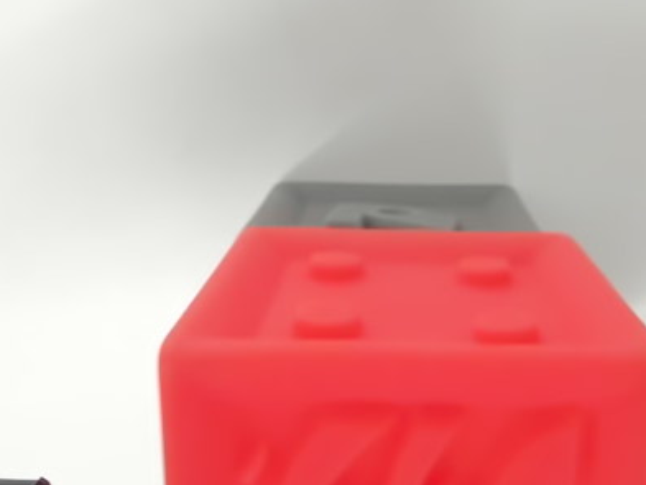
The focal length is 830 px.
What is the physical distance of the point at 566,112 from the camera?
0.596 feet

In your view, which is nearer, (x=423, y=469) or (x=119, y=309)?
(x=423, y=469)

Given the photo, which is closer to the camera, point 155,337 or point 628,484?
point 628,484

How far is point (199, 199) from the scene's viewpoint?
0.641 ft

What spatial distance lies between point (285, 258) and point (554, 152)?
0.09 metres

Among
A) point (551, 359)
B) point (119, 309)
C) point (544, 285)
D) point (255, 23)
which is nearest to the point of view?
point (551, 359)

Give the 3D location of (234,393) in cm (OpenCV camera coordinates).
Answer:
(-1.0, 1.6, 9.1)

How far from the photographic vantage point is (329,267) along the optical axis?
4.72 inches

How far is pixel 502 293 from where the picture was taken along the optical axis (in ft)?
0.37

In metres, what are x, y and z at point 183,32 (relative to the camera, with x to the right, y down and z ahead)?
(-0.030, -0.045, 0.186)

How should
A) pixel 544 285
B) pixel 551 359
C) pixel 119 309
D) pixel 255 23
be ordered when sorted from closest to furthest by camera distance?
pixel 551 359 < pixel 544 285 < pixel 255 23 < pixel 119 309

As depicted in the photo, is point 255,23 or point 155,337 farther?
point 155,337

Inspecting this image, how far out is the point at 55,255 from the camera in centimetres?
20.2

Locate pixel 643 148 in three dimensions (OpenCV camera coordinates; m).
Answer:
(0.071, -0.021, 0.182)

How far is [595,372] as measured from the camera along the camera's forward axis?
0.09m

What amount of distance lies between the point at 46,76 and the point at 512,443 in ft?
0.47

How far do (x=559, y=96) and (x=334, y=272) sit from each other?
8.7 centimetres

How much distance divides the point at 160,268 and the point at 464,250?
0.304 feet

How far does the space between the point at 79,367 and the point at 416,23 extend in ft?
0.38

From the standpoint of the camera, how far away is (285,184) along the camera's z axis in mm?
192

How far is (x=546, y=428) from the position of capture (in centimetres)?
8.9

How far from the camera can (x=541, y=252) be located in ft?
0.42
